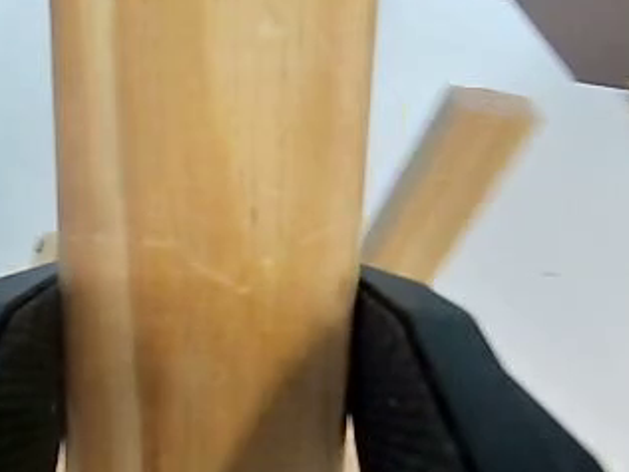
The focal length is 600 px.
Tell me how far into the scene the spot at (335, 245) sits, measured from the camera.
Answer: approx. 0.078 metres
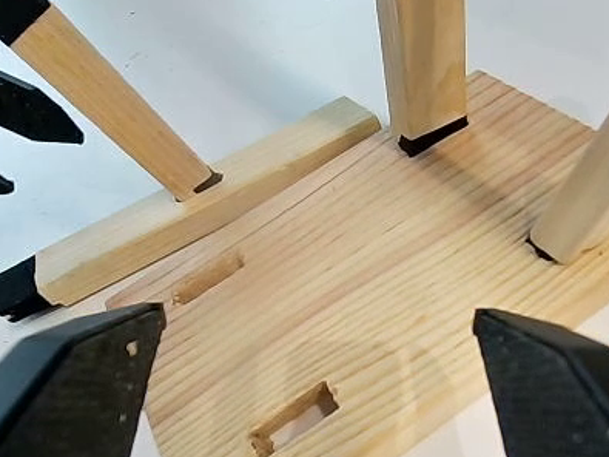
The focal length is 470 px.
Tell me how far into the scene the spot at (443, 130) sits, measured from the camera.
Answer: approx. 0.235 metres
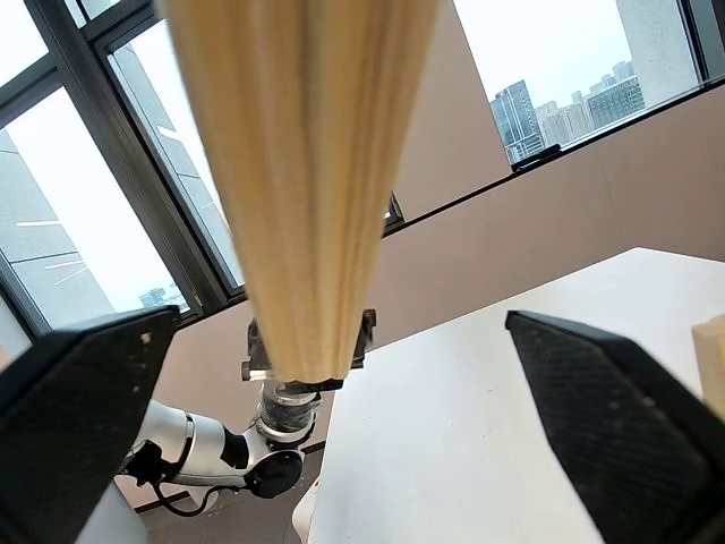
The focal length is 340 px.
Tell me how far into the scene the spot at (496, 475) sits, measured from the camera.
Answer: approx. 0.405 metres
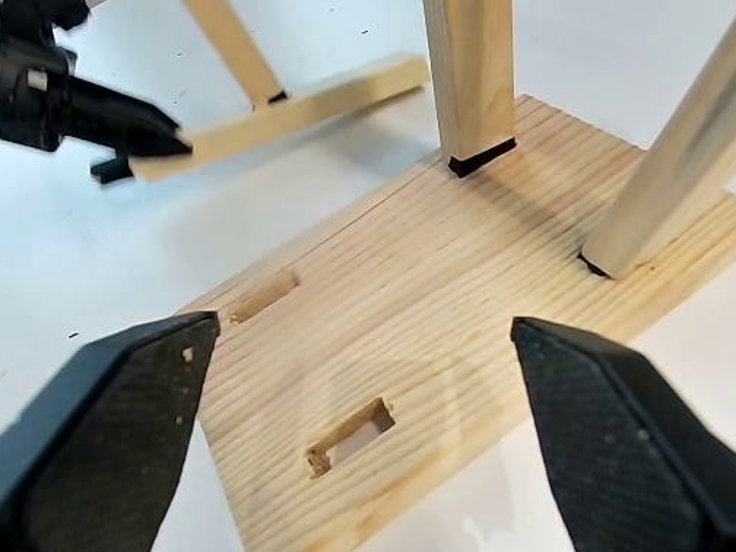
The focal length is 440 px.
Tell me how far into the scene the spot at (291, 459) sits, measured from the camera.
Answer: approx. 0.165 metres
